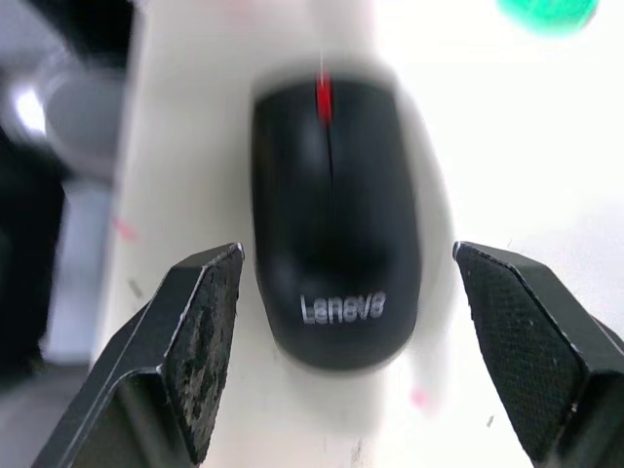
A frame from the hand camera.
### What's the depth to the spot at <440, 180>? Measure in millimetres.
I'd say 158 mm.

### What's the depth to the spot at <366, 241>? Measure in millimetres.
I'd say 124 mm.

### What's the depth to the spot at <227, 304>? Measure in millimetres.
I'd say 84 mm.

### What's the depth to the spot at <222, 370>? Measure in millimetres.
I'd say 79 mm.

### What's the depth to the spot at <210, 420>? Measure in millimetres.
I'd say 73 mm.

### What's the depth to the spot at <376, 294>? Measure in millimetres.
I'd say 123 mm.

